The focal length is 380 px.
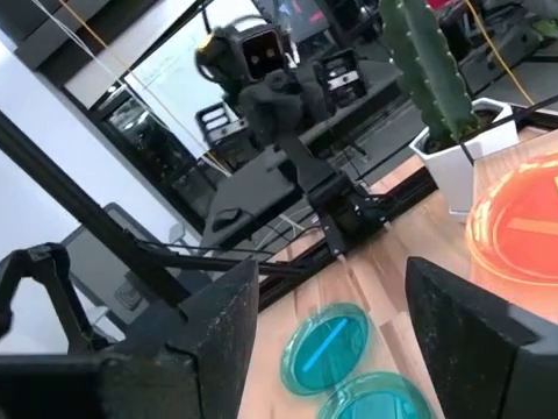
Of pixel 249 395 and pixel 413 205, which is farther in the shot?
pixel 413 205

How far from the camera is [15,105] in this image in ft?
10.712

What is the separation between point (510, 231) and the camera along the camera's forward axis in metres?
0.307

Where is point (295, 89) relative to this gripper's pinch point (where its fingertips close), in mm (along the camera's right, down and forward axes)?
(3, -153, 311)

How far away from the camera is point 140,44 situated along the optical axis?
10.990 feet

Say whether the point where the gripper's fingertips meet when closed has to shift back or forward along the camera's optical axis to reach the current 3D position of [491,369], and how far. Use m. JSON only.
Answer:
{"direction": "back", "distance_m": 0.044}

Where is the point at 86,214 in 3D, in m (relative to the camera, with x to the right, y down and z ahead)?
(-0.339, 0.009, 0.679)

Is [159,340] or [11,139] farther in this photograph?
[11,139]

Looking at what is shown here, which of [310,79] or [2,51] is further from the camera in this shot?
[2,51]

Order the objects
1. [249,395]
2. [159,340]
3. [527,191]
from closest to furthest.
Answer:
[159,340], [527,191], [249,395]

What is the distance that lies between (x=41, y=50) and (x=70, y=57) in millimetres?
231

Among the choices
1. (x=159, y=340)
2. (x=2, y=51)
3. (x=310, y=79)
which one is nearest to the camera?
(x=159, y=340)

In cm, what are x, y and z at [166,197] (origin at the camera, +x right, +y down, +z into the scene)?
(-114.9, -12.7, 394.1)

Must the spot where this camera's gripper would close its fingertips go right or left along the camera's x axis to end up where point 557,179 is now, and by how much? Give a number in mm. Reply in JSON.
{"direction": "right", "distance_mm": 226}

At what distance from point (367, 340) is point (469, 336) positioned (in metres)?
0.495

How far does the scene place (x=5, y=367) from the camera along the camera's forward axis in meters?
0.036

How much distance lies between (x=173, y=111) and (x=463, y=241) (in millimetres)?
3435

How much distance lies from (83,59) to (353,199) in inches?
140.08

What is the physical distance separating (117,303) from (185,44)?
7.418 feet

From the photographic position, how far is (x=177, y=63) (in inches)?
133.58

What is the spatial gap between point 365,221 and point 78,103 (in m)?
3.710

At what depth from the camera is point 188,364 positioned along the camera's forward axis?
0.056 metres

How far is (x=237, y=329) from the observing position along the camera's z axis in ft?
0.261

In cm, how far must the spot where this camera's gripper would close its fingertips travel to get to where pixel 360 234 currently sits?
64.1

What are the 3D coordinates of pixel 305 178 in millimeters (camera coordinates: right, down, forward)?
(50, -57, 700)

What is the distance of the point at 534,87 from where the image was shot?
239.9cm

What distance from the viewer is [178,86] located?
3487 mm
